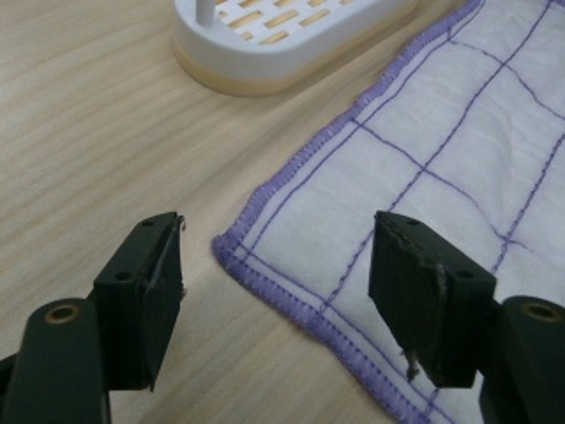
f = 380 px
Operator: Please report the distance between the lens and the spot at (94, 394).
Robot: approximately 4.7 centimeters
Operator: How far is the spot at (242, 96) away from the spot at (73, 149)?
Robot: approximately 7.5 centimeters
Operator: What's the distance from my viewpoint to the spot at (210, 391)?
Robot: approximately 11.5 centimeters
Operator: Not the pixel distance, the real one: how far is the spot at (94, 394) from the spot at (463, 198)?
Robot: approximately 16.2 centimeters
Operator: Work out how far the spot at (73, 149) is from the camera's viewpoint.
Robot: approximately 14.3 centimeters
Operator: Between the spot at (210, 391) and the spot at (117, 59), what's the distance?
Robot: approximately 14.6 centimeters
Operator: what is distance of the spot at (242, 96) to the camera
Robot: approximately 17.2 centimeters
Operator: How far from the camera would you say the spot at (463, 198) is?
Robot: approximately 17.1 centimeters
